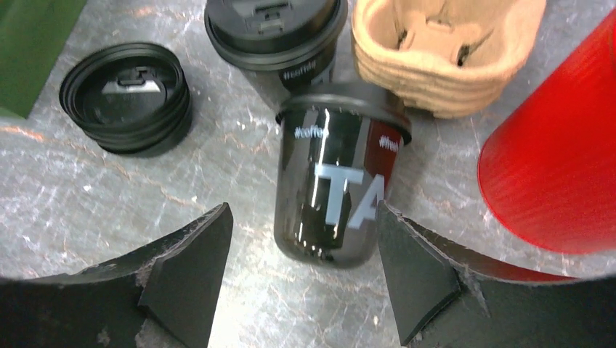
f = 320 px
Along the gripper's pointing direction, the black lidded coffee cup seen at (330, 192) lies ahead of the fingertips by 2 cm.
